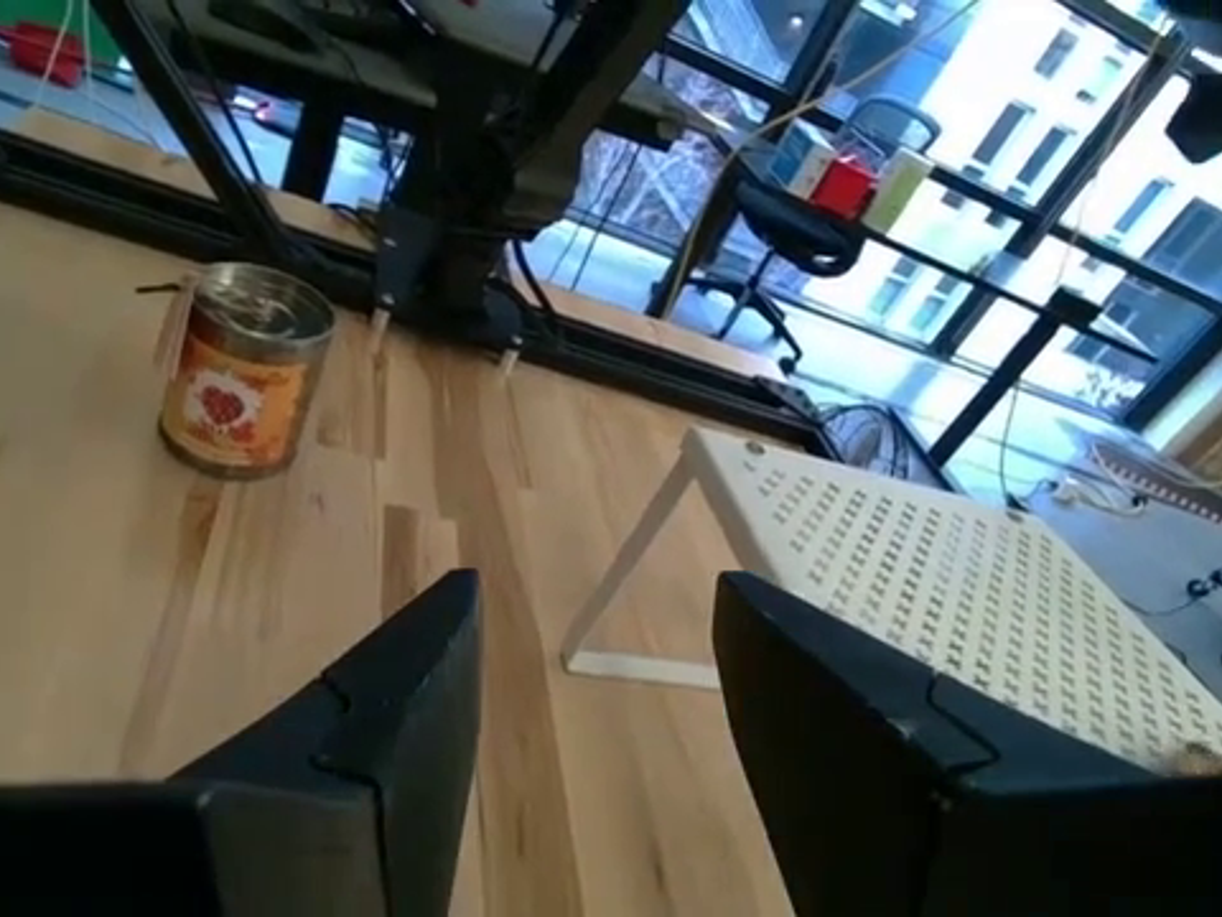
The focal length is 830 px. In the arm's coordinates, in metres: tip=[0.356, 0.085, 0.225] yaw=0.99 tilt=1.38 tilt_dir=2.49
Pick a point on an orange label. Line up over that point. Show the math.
Orange label: pixel (232, 396)
Where the gripper would land: below the image
Offset right in the image: about -0.111 m
Offset up in the image: about 0.284 m
Image right, in the arm's axes = (cos(yaw), sin(yaw)) = (cos(0.99), sin(0.99)) = (0.549, 0.836)
Image up, in the arm's axes = (-sin(yaw), cos(yaw)) = (-0.836, 0.549)
Move = offset right * image right + offset up * image up = -0.111 * (0.549, 0.836) + 0.284 * (-0.836, 0.549) = (-0.298, 0.063) m
Goal = tip + move = (0.356, 0.085) + (-0.298, 0.063) = (0.058, 0.148) m
Distance to move = sqrt((-0.298)^2 + 0.063^2) = 0.305 m
Already lined up (within 0.02 m)? 0.305 >= 0.02, so no
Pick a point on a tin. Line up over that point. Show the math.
Tin: pixel (255, 334)
Where the gripper would land: below the image
Offset right in the image: about -0.106 m
Offset up in the image: about 0.288 m
Image right, in the arm's axes = (cos(yaw), sin(yaw)) = (cos(0.99), sin(0.99)) = (0.549, 0.836)
Image up, in the arm's axes = (-sin(yaw), cos(yaw)) = (-0.836, 0.549)
Move = offset right * image right + offset up * image up = -0.106 * (0.549, 0.836) + 0.288 * (-0.836, 0.549) = (-0.299, 0.069) m
Goal = tip + move = (0.356, 0.085) + (-0.299, 0.069) = (0.057, 0.154) m
Distance to move = sqrt((-0.299)^2 + 0.069^2) = 0.307 m
Already lined up (within 0.02 m)? 0.307 >= 0.02, so no
